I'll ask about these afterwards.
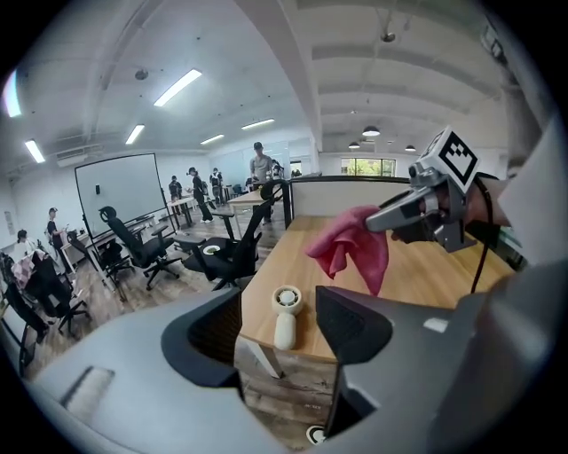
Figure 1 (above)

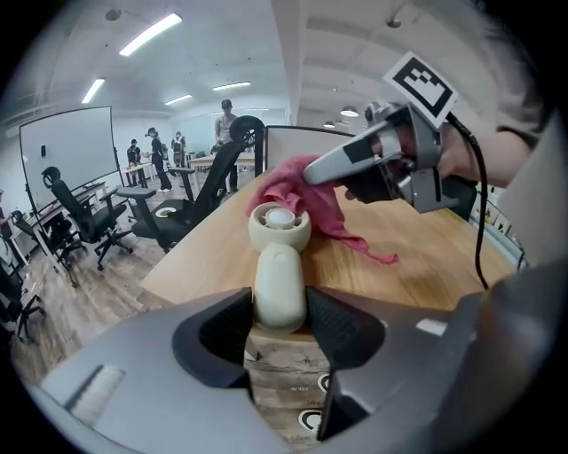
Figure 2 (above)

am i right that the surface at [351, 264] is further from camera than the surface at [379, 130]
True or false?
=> True
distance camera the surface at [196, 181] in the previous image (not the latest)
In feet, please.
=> 10.1
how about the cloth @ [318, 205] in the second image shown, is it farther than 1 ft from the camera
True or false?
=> False
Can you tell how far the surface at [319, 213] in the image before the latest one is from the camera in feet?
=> 3.0
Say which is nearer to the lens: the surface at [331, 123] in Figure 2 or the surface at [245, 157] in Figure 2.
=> surface at [245, 157] in Figure 2
